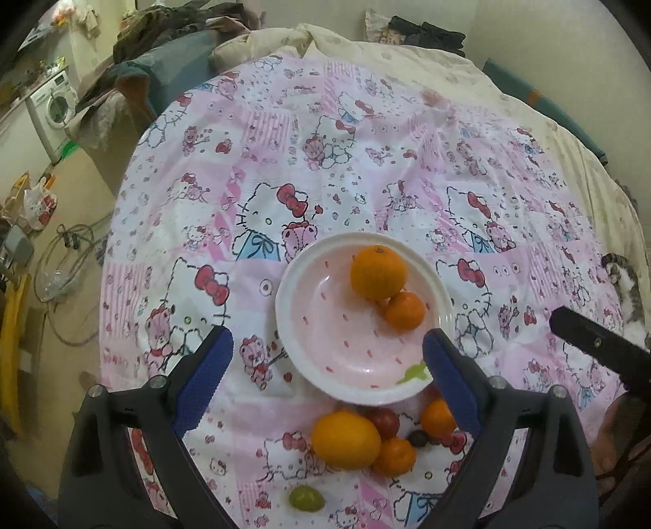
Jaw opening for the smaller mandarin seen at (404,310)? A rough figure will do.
Looks like 44 millimeters.

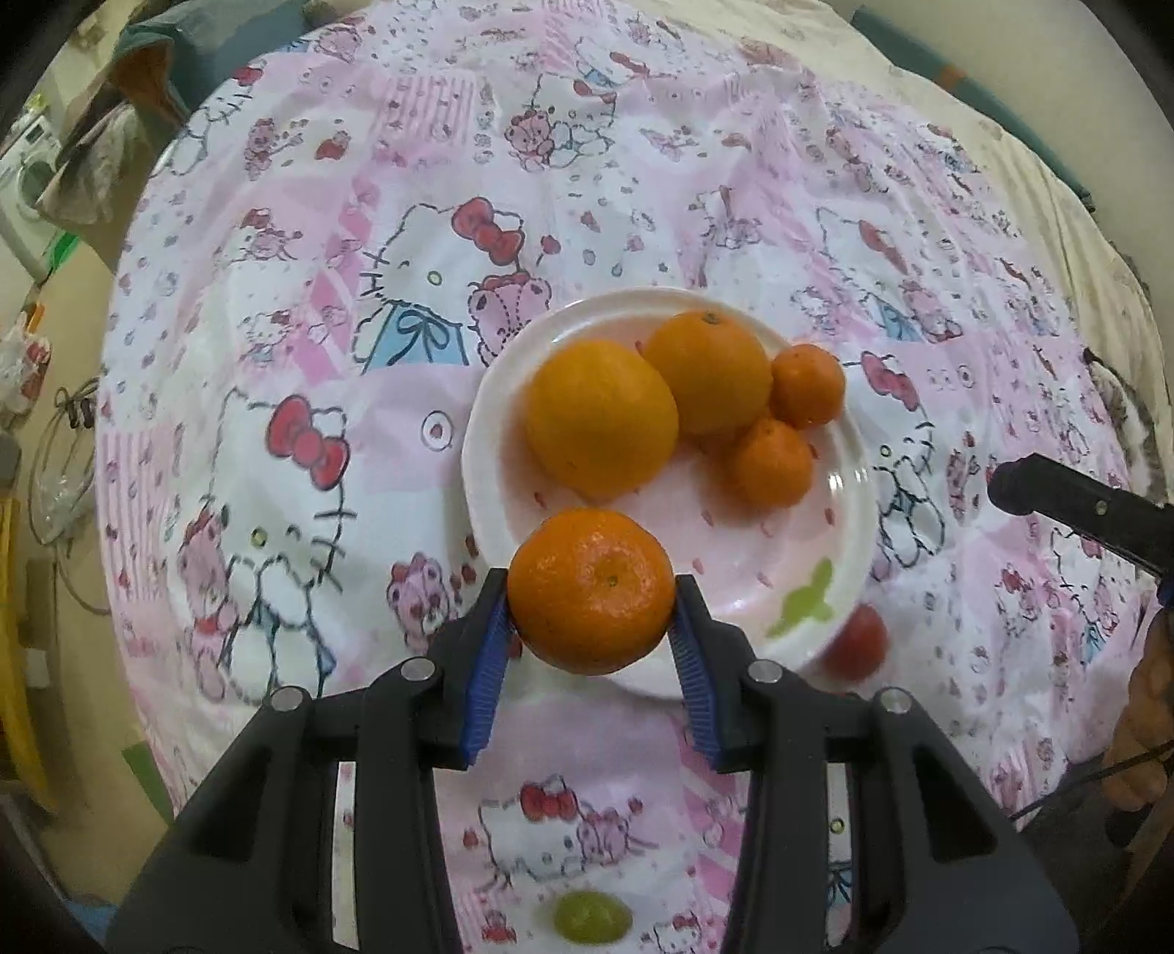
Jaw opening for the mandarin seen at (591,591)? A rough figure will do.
Looks like 41 millimeters.

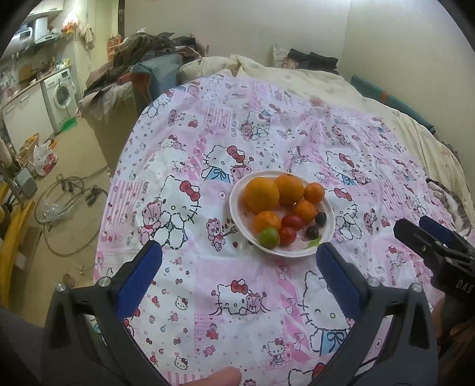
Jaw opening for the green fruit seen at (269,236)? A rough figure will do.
Looks like 31 millimeters.

